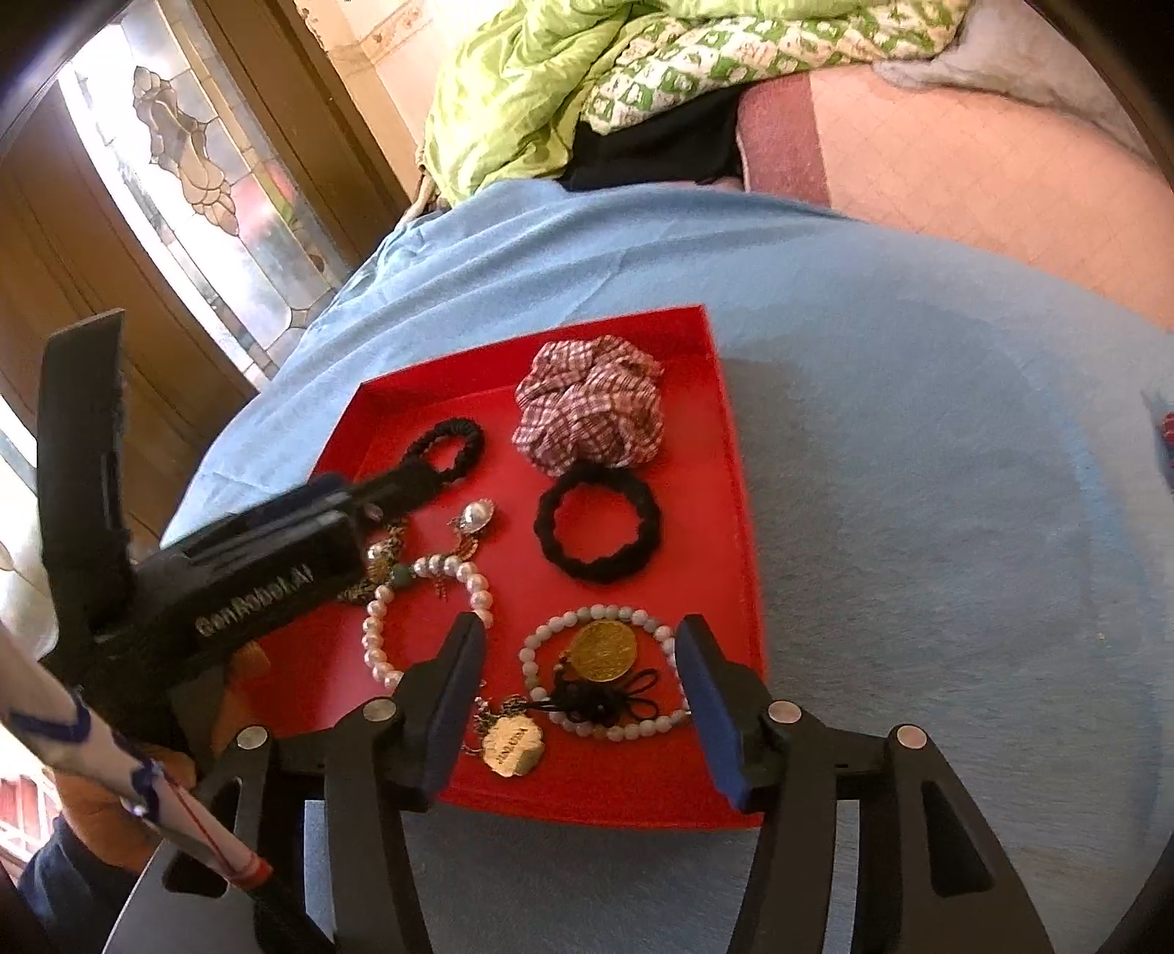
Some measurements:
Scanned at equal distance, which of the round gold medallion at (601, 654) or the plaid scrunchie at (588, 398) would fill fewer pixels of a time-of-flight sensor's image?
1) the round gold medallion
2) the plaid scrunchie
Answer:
1) the round gold medallion
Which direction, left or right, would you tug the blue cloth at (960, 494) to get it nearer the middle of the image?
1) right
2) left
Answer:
2) left
